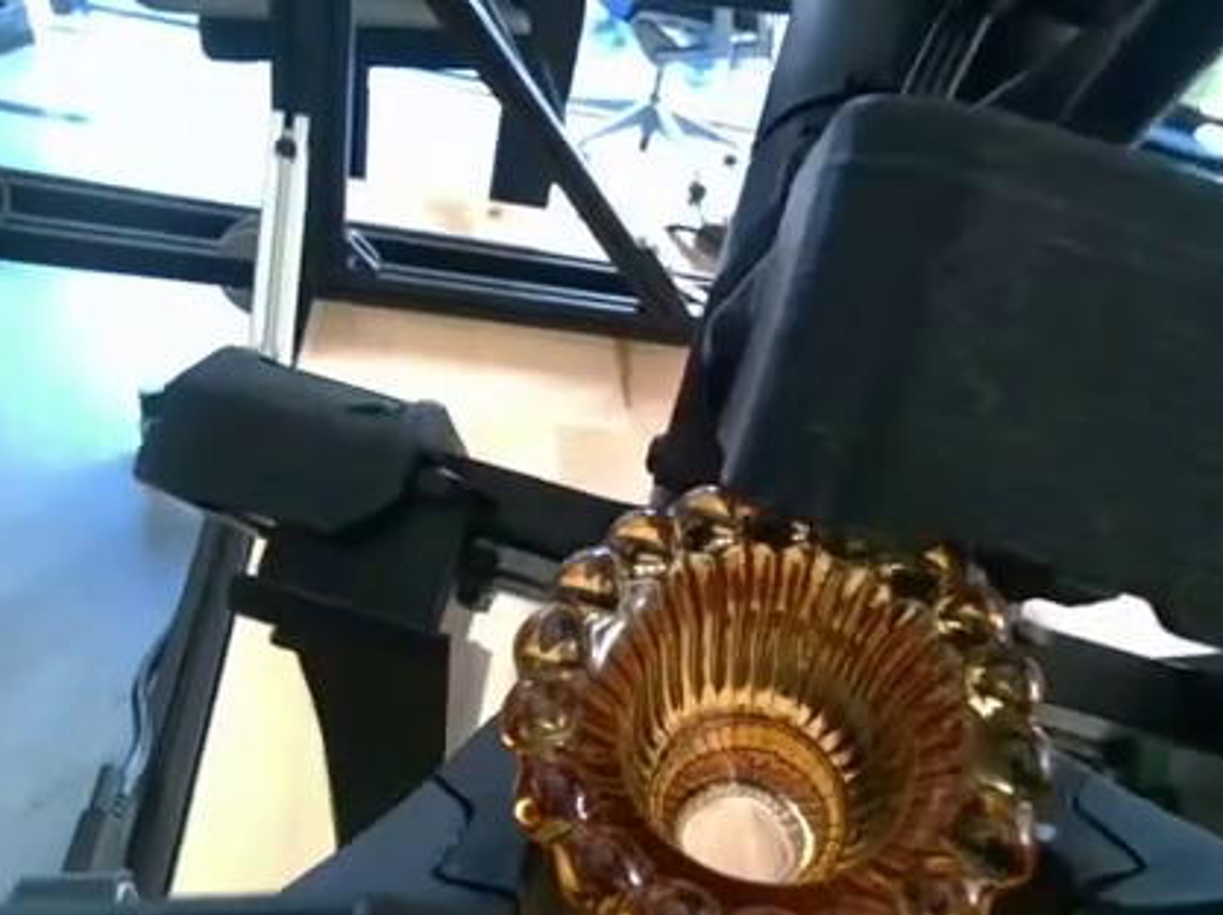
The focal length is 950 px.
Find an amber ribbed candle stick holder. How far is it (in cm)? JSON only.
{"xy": [766, 749], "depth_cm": 7.7}
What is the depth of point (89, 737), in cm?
122.4
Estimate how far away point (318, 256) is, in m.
0.556
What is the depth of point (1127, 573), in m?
0.073
